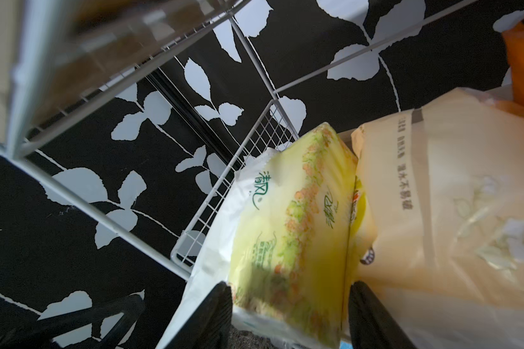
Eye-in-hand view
If the cream pack near [464, 202] were nudged slightly to the right from the camera's view, would the cream pack near [464, 202] and the green-and-yellow pack near [292, 236] end up closer together or further apart?
Answer:
Further apart
To drag a cursor across this photo from the green-and-yellow pack near [292, 236] to the cream pack near [464, 202], which way would you move the mouse, left or right?
Answer:
Right
